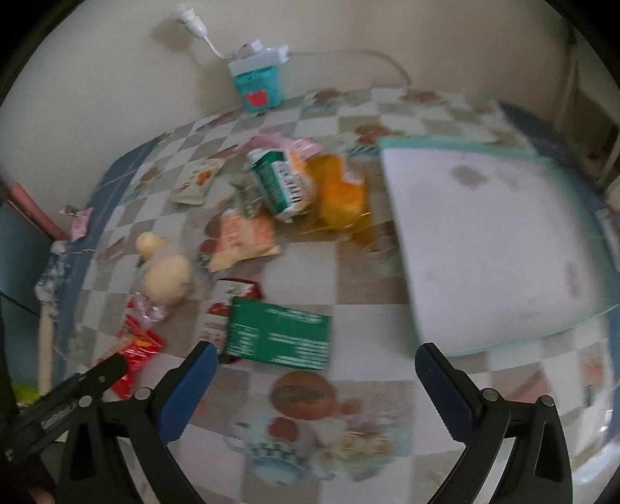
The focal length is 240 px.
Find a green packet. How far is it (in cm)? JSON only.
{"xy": [263, 331], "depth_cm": 15.4}
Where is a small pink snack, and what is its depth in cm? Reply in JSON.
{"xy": [304, 147], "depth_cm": 25.5}
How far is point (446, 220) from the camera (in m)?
0.206
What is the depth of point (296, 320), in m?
0.163
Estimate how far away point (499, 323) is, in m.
0.155
